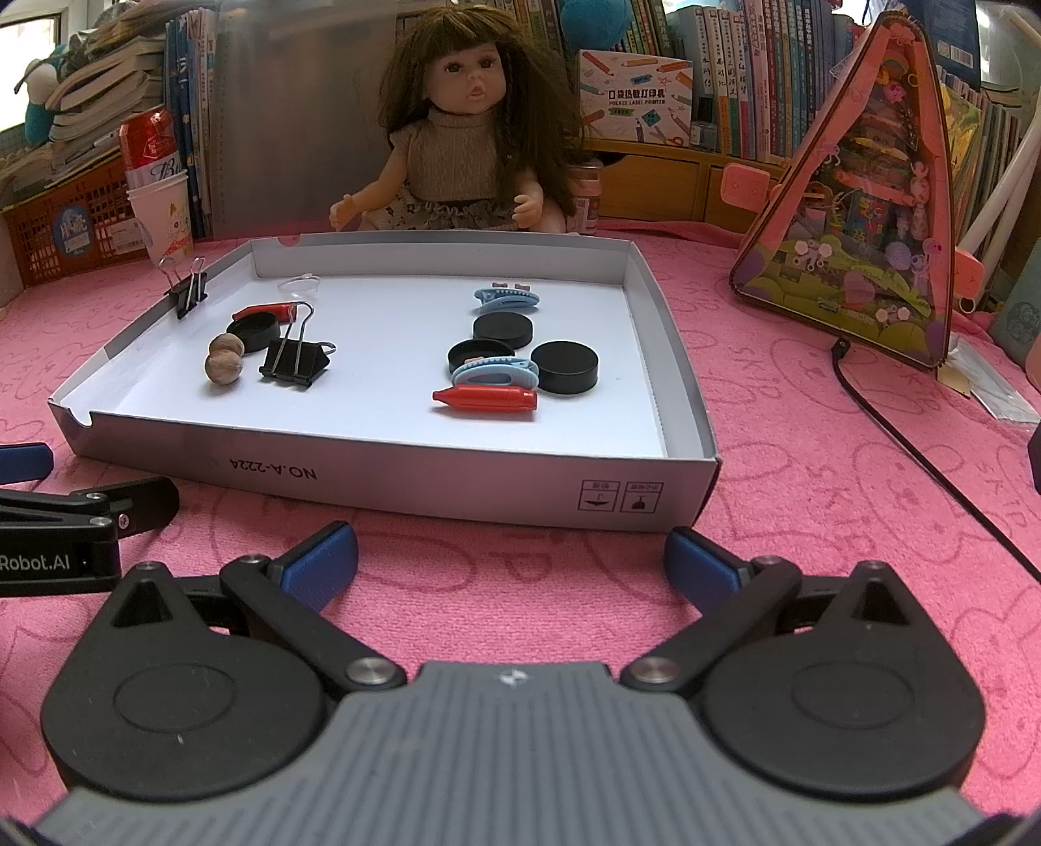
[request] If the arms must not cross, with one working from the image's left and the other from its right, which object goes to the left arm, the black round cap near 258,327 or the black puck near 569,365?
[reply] the black round cap
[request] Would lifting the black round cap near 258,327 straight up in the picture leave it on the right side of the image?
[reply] no
